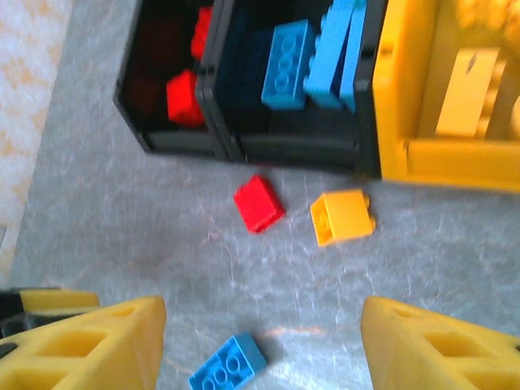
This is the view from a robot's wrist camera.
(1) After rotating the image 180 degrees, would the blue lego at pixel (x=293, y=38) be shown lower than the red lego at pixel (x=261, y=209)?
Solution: Yes
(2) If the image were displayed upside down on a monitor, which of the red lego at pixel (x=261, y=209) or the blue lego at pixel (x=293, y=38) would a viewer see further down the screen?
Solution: The blue lego
